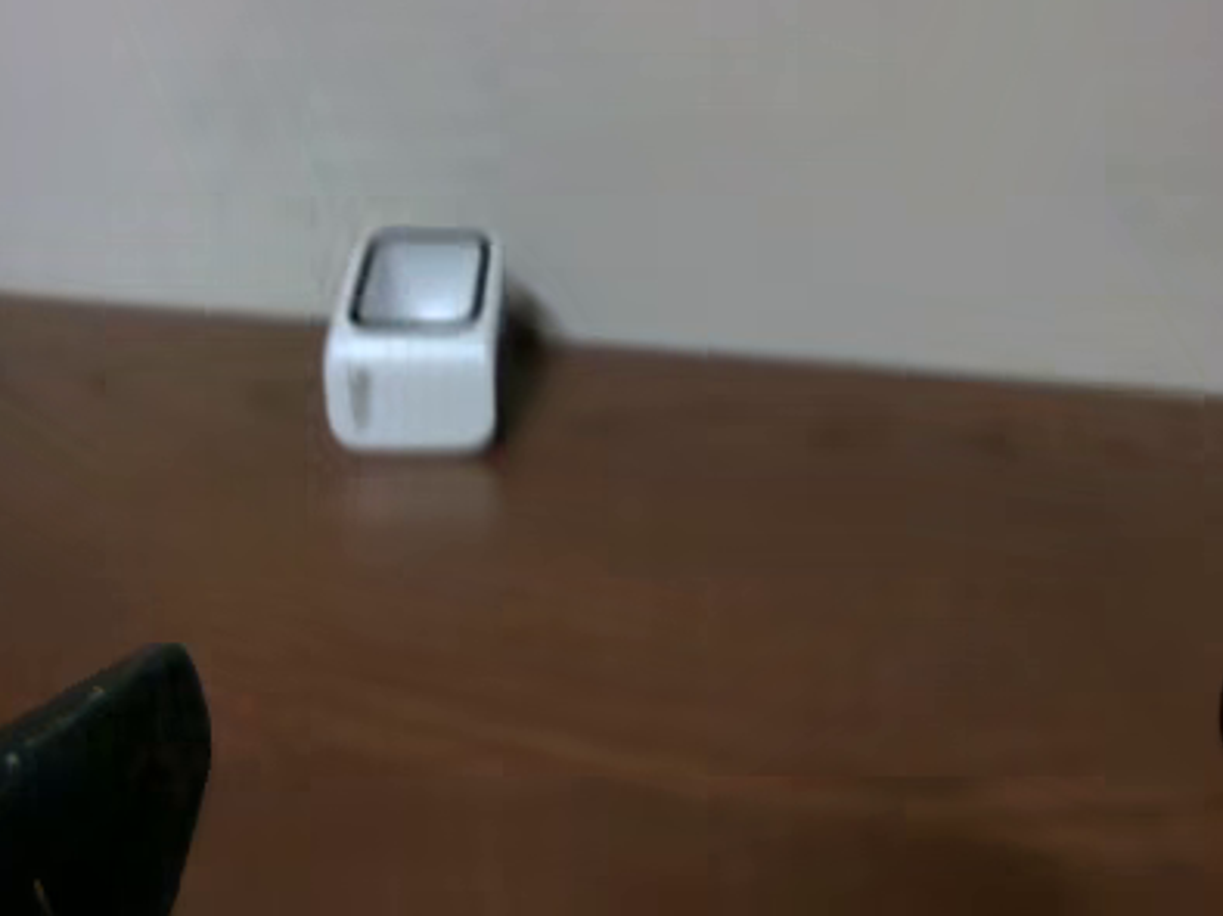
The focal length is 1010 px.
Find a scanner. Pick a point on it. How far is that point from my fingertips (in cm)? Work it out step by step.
Where the fingertips would meet: at (696, 723), depth ≈ 9.5 cm
Scanner: at (414, 343), depth ≈ 52.3 cm
Forward = object depth − fingertip depth = 52.3 − 9.5 = 42.8 cm
Right of the fingertips ≈ -14.7 cm
Down from the fingertips ≈ -4.0 cm
Distance = √(forward² + right² + down²) = √(42.8² + (-14.7)² + (-4.0)²) = 45.4 cm
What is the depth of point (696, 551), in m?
0.480
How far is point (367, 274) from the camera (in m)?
0.565
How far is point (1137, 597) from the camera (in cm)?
45.5
